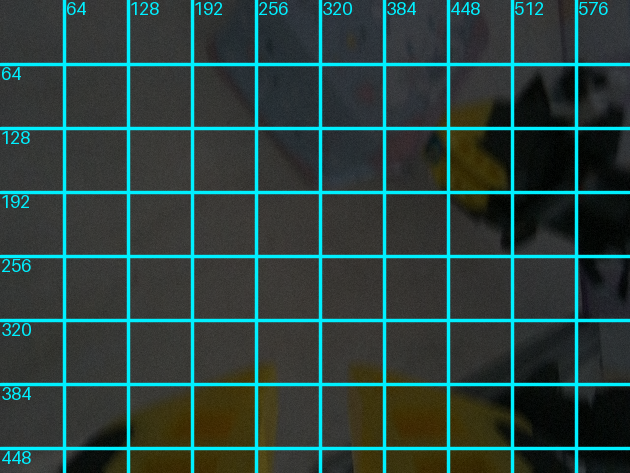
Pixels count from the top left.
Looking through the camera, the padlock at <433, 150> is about 0.267 m away.
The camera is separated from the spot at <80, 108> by 0.195 m.
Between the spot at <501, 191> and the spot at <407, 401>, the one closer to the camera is the spot at <407, 401>.
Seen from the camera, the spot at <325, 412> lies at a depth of 0.285 m.
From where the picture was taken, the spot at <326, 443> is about 0.284 m away.
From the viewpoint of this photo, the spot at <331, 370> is 0.290 m away.
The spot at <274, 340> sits 0.261 m from the camera.
